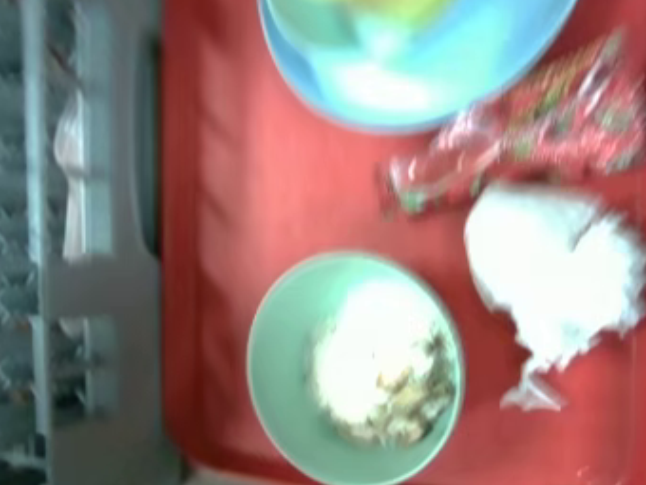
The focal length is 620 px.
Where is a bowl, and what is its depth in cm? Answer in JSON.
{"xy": [350, 465], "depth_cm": 34.3}
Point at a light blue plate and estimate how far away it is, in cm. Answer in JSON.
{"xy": [399, 97], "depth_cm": 33.2}
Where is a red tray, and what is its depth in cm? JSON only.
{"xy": [268, 196], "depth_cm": 38.3}
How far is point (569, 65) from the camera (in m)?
0.28
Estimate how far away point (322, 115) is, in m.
0.36
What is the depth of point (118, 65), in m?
0.38
